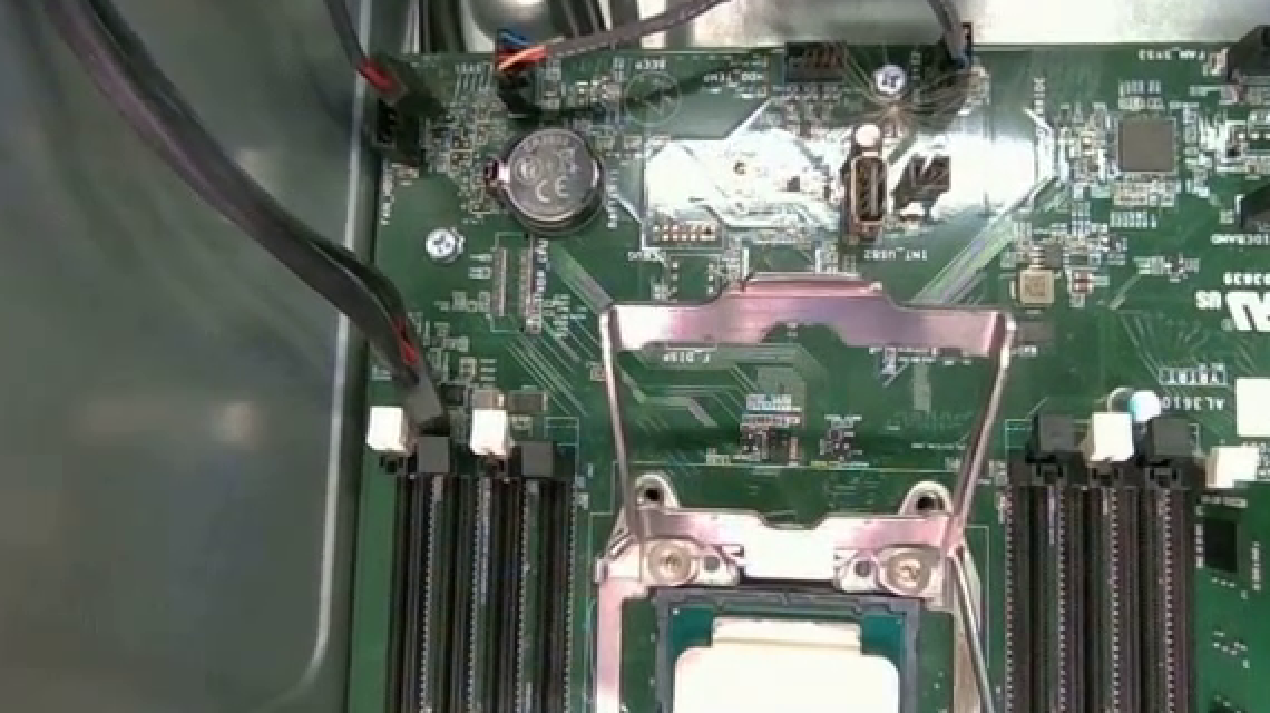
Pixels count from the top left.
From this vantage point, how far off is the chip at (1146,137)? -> around 17.9 centimeters
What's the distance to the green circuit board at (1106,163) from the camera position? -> around 18.0 centimeters
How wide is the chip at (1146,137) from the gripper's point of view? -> around 1.1 centimeters
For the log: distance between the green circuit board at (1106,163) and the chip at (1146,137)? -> around 1.0 centimeters
